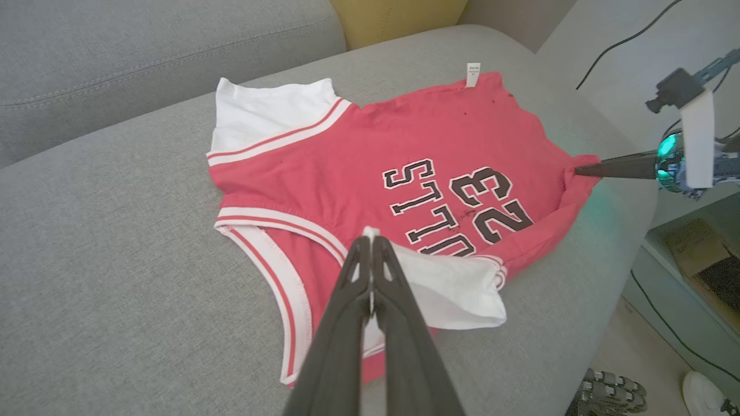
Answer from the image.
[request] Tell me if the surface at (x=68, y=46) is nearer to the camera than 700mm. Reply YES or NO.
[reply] YES
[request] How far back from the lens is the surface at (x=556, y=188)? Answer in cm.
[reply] The depth is 35.9cm.
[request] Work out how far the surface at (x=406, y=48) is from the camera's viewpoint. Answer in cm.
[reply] That's 45.0cm.
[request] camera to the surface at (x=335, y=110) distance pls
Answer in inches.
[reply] 12.2in or so.
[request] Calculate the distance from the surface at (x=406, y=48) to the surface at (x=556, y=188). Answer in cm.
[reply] Somewhere around 31.1cm.
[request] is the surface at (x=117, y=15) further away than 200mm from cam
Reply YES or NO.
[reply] YES
